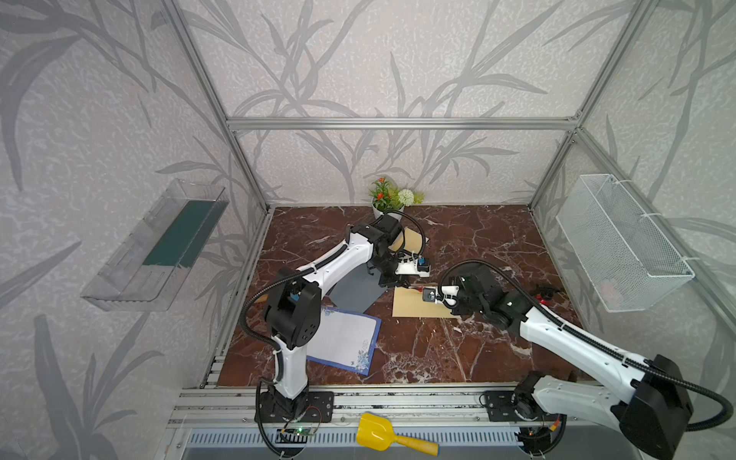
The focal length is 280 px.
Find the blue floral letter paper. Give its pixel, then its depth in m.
(347, 340), 0.859 m
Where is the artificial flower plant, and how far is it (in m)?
(383, 194), 1.044 m
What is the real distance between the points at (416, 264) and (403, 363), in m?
0.314
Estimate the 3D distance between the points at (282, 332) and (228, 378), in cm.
45.7
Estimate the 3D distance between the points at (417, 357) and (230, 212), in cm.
81.7
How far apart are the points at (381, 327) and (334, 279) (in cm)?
39.4
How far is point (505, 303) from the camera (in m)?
0.580
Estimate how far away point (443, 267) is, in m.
1.032
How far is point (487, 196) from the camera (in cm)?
125.0
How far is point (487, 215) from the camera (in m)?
1.197
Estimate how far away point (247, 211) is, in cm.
114.4
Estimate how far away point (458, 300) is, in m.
0.707
